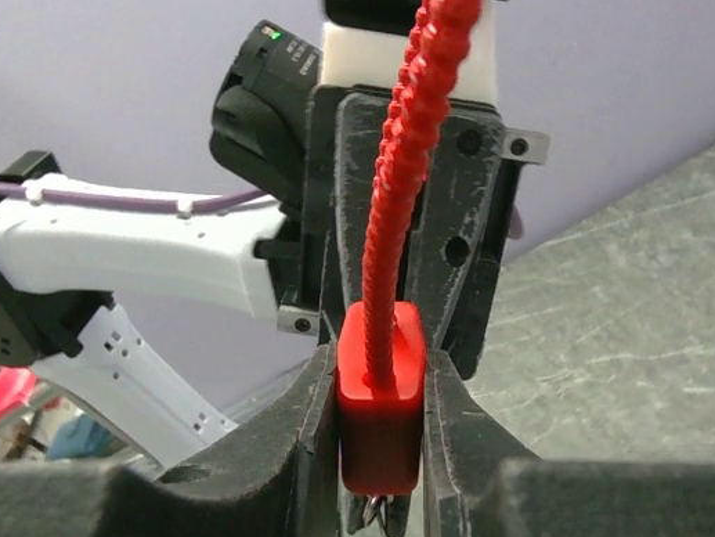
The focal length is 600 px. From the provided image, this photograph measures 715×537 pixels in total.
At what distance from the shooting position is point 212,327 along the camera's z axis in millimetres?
856

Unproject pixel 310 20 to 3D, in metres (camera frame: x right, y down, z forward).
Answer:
(-0.050, -0.271, 0.669)

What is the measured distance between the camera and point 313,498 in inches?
3.01

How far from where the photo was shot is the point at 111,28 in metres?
0.670

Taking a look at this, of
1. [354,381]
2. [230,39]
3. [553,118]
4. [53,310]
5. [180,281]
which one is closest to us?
[354,381]

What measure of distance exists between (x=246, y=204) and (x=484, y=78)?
193 millimetres

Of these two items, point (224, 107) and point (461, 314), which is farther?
point (224, 107)

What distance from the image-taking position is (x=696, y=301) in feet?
1.876

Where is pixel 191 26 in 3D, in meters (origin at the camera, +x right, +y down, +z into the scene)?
(-0.177, -0.260, 0.670)

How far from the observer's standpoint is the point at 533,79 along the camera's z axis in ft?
2.317

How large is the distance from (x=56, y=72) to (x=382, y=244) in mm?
714

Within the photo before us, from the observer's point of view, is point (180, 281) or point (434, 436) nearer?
point (434, 436)

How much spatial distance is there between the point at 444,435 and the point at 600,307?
61.0 cm

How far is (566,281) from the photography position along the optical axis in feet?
2.304

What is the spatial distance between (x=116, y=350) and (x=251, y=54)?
11.41 inches

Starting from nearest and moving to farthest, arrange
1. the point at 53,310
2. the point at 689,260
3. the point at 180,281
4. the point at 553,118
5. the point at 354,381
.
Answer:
the point at 354,381, the point at 180,281, the point at 53,310, the point at 689,260, the point at 553,118

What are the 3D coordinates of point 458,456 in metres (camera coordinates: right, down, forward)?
(0.014, 0.025, 0.079)

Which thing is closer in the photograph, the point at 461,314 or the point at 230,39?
the point at 461,314

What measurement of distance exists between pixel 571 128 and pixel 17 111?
25.66 inches

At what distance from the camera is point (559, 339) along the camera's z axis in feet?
2.101

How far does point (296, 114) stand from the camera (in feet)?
0.868

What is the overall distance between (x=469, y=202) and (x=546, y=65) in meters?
0.594

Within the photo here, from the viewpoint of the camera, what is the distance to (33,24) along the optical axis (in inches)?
26.30
